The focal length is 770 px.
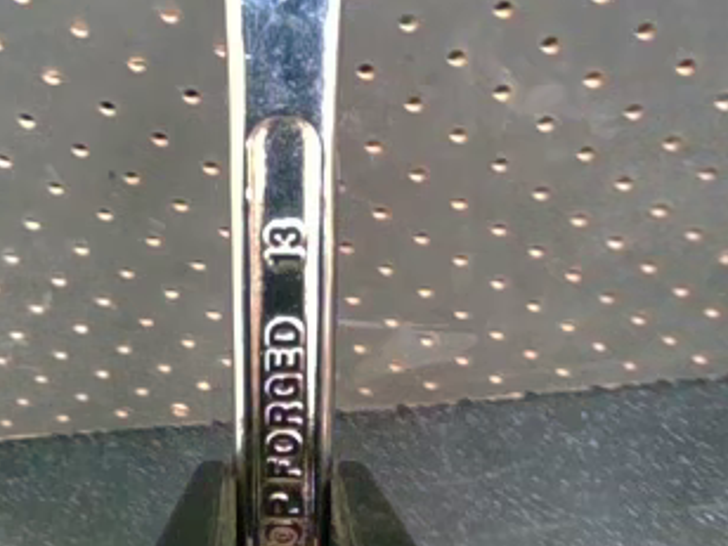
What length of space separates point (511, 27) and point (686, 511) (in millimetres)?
188

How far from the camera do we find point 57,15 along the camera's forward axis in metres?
0.199

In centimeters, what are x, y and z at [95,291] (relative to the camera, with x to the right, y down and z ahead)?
(-9.7, 0.7, 26.9)

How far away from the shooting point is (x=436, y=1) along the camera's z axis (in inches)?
8.16

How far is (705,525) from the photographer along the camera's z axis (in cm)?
29.2

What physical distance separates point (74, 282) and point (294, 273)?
0.211 meters

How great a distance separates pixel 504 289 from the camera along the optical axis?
0.283 metres

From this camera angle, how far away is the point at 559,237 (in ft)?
0.882

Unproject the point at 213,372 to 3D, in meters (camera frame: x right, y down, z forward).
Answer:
(-0.060, 0.039, 0.302)

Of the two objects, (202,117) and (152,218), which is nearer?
(202,117)

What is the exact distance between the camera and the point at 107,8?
199 mm

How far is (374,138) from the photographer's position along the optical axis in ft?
0.772

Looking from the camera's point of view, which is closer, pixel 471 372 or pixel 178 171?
pixel 178 171

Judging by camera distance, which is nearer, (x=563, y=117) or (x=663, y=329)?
(x=563, y=117)

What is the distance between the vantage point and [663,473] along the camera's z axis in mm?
304

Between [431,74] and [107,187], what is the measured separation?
10.8cm

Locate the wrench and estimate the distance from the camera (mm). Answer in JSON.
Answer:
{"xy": [284, 157], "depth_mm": 75}

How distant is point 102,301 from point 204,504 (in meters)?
0.204
